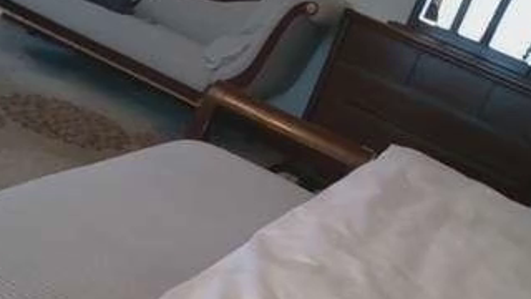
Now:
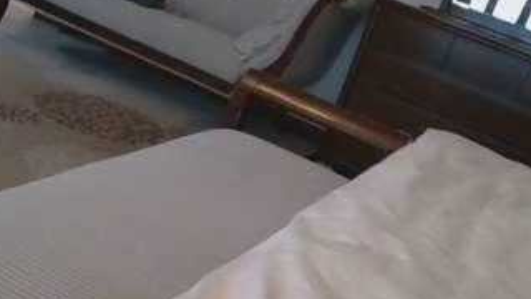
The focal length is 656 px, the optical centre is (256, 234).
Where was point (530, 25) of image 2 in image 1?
[493, 44]
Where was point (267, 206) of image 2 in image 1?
[231, 220]
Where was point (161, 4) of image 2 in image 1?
[131, 9]
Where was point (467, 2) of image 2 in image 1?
[433, 18]
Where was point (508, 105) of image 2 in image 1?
[471, 121]
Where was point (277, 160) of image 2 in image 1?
[242, 172]
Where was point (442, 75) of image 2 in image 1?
[407, 90]
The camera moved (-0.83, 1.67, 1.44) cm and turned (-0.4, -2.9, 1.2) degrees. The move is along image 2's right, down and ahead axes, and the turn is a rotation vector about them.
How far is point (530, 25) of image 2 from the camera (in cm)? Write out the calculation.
Same point in image 1: (493, 44)
Lens distortion: small
Without the rotation = (493, 44) rotated by (0.4, 2.9, -1.2) degrees = (528, 30)
Shift in y = 30 − 25 = 5 px, too small to triangulate
Depth by eye ≈ 304.3 cm
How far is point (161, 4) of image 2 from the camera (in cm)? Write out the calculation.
Same point in image 1: (131, 9)
Lens distortion: small
Without the rotation = (131, 9) rotated by (0.4, 2.9, -1.2) degrees = (160, 8)
Shift in y = 8 − 4 = 4 px, too small to triangulate
Depth by eye ≈ 357.0 cm
